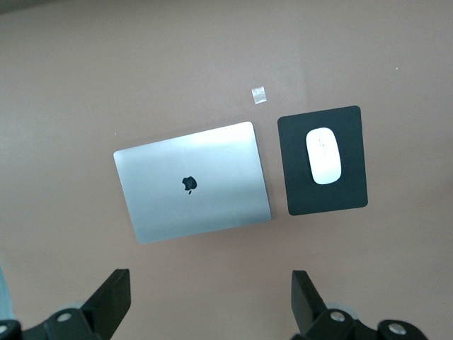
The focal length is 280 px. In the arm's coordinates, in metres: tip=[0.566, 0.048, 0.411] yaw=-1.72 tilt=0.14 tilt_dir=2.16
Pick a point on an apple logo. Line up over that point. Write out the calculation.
Apple logo: at (189, 184)
Where the gripper would land: (244, 167)
Error right in the image ≈ -0.115 m
Error up in the image ≈ -0.035 m
Image right, in the arm's axes = (cos(yaw), sin(yaw)) = (cos(-1.72), sin(-1.72)) = (-0.149, -0.989)
Image up, in the arm's axes = (-sin(yaw), cos(yaw)) = (0.989, -0.149)
Move = error right × image right + error up × image up = -0.115 × (-0.149, -0.989) + (-0.035) × (0.989, -0.149) = (-0.017, 0.119) m
Target = tip + move = (0.566, 0.048) + (-0.017, 0.119) = (0.549, 0.167) m
Distance to move = √((-0.017)² + 0.119²) = 0.120 m
Lined up to begin with (within 0.02 m)? 0.120 ≥ 0.02, so no
